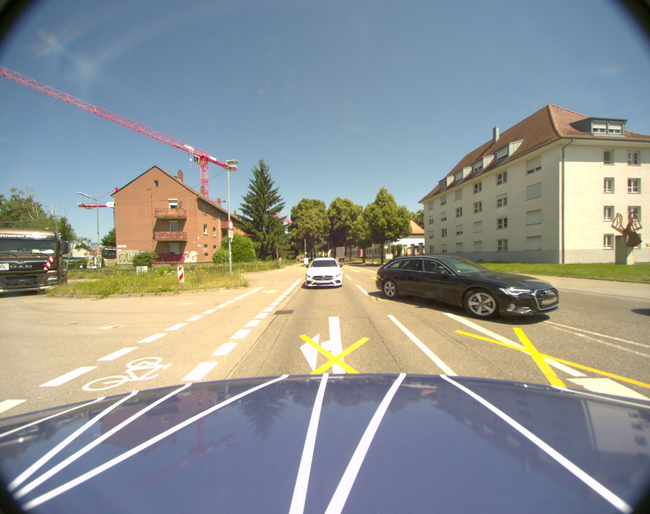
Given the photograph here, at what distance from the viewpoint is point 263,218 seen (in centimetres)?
3784

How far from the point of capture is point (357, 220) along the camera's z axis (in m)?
51.7

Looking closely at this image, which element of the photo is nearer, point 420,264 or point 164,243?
point 420,264

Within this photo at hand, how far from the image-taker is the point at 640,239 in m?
18.0

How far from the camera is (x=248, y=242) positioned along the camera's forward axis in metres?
34.0

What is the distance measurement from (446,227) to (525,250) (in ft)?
46.5

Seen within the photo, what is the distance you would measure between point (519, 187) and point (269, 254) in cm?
3549

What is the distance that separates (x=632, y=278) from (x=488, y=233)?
19.3 m

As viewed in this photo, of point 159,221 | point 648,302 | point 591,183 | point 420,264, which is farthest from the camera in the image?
point 159,221

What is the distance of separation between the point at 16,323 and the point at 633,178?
141 feet

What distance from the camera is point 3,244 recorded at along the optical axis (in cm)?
1194

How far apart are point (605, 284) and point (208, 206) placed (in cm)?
3800

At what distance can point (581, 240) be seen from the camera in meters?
21.5

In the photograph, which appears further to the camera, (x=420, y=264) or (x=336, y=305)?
(x=336, y=305)

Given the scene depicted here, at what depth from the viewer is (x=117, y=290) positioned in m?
10.5

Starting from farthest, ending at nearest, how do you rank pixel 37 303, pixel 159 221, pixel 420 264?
pixel 159 221, pixel 37 303, pixel 420 264

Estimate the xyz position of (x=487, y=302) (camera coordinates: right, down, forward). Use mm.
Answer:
(3448, 922, 4868)

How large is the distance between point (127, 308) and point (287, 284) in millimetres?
7387

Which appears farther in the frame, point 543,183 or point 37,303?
point 543,183

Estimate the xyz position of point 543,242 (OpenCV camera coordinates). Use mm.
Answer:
(21966, -1723, 23037)

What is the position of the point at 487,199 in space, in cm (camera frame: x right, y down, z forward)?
(2097, -778, 2970)

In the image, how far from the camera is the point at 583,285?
1082cm

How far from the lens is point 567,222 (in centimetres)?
2123
